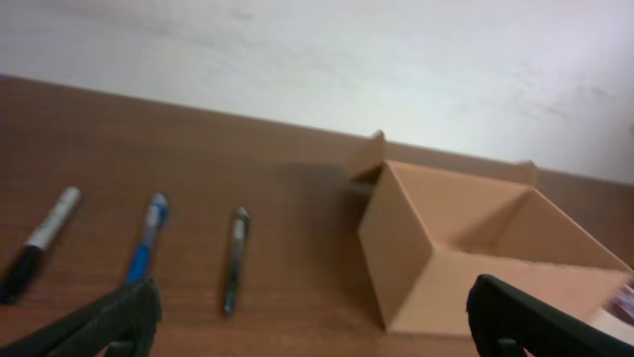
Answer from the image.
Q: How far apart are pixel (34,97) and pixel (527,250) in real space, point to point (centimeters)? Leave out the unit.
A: 71.3
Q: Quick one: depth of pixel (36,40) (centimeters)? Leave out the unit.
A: 50.1
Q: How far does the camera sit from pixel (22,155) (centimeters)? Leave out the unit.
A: 36.8
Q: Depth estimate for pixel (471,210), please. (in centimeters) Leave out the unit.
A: 38.5
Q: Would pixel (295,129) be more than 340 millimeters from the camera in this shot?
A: Yep.
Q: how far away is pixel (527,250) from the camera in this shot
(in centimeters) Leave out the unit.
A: 37.2
